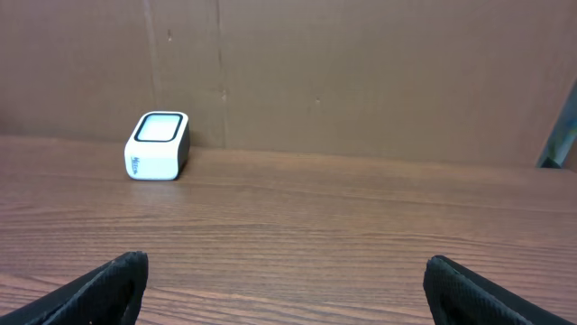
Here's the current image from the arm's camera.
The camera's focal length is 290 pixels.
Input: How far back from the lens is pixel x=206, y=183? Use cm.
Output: 50.4 centimetres
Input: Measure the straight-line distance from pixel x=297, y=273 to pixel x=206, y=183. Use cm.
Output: 24.4 centimetres
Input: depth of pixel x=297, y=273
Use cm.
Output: 33.2 centimetres
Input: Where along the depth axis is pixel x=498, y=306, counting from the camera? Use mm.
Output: 63 millimetres
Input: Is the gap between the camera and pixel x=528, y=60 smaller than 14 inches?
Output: no
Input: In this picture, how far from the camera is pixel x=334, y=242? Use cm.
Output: 38.0 centimetres
